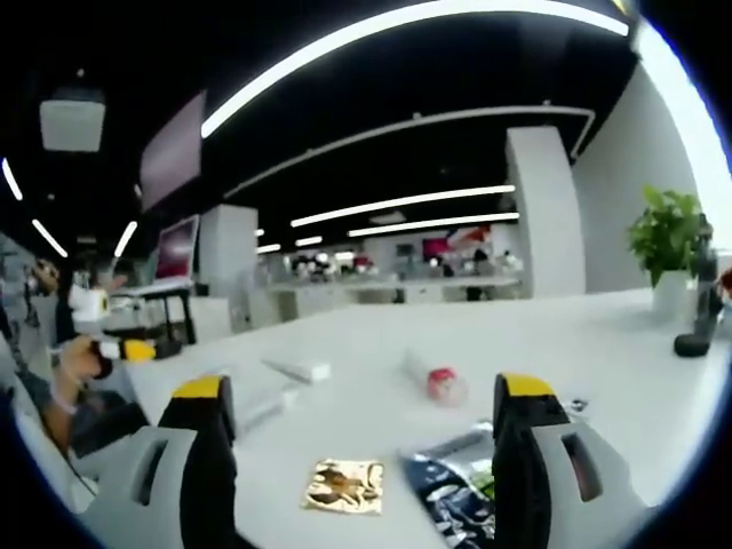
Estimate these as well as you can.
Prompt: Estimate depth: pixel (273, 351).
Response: Approximately 55.9 centimetres

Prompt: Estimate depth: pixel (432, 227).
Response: Approximately 468.7 centimetres

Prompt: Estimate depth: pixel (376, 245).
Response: Approximately 507.8 centimetres

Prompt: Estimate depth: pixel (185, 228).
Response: Approximately 73.9 centimetres

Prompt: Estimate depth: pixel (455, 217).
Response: Approximately 449.4 centimetres

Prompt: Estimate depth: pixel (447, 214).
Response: Approximately 455.9 centimetres

